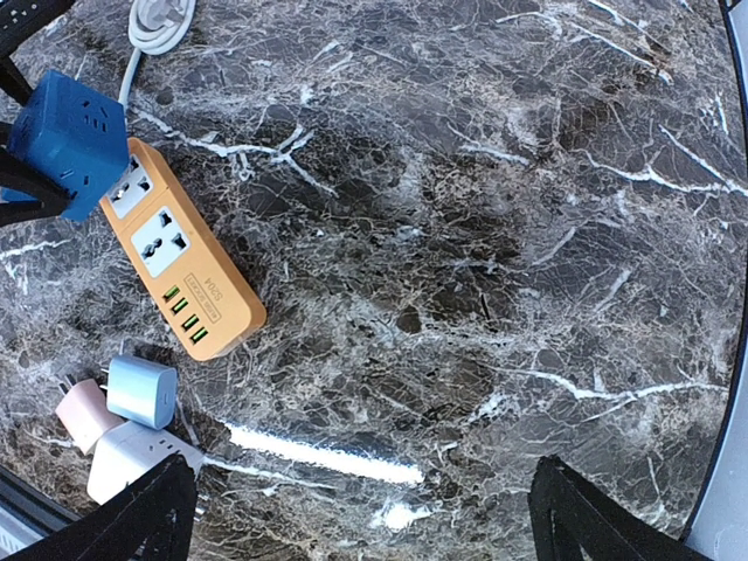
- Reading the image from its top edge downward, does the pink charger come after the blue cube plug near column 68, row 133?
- yes
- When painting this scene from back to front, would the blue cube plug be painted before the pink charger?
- no
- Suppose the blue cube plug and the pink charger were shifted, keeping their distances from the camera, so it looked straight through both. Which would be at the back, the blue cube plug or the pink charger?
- the pink charger
